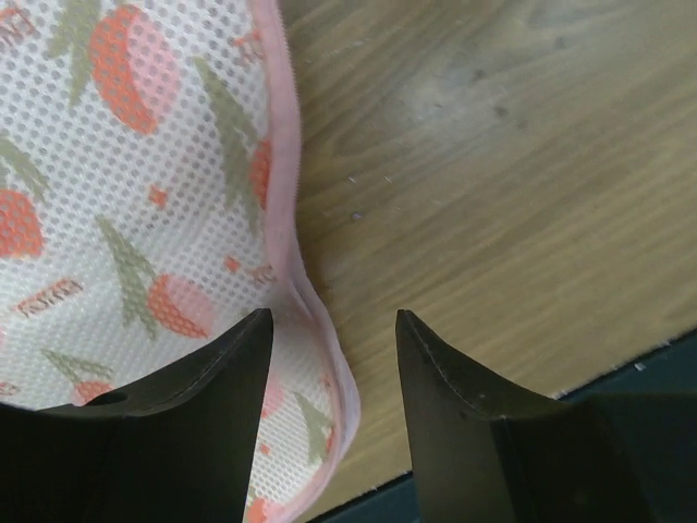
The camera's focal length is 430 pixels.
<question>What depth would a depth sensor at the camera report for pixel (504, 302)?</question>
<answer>About 8.0 inches</answer>
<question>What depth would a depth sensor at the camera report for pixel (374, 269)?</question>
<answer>About 7.3 inches</answer>
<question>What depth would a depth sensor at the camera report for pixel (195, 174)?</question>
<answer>About 5.0 inches</answer>
